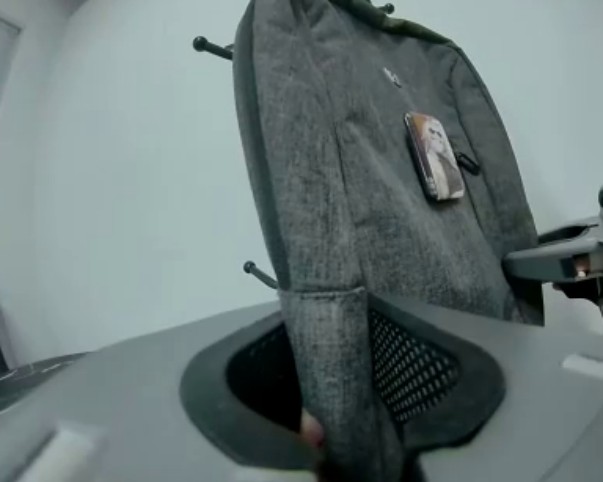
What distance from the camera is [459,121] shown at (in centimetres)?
20.3

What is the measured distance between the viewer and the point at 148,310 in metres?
0.717

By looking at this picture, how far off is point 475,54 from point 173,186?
3.011ft

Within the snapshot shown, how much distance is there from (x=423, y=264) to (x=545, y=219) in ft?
1.885

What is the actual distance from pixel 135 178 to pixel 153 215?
0.153 m

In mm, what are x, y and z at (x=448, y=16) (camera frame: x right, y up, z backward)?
(394, 601, -380)

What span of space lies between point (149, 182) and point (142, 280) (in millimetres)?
304

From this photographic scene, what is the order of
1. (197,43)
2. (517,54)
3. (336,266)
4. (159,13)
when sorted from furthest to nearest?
(159,13) > (517,54) > (197,43) > (336,266)

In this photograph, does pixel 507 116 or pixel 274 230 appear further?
pixel 507 116

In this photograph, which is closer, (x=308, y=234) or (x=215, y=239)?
(x=308, y=234)

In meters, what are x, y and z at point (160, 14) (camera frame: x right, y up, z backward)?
(-0.624, 0.857, -0.627)

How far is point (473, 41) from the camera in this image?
14.83 inches

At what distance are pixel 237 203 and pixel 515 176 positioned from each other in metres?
0.562

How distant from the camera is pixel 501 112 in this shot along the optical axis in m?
0.394

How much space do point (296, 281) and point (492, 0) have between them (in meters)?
0.927

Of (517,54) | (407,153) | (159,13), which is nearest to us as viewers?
(407,153)

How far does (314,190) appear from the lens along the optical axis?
96 mm

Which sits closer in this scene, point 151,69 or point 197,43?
point 197,43

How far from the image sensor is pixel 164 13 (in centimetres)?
62.2

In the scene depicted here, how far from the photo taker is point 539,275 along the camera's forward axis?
0.153m

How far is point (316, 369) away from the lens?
93 millimetres

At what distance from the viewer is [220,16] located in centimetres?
55.5

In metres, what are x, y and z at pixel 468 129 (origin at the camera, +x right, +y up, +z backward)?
(0.181, 0.114, -0.197)
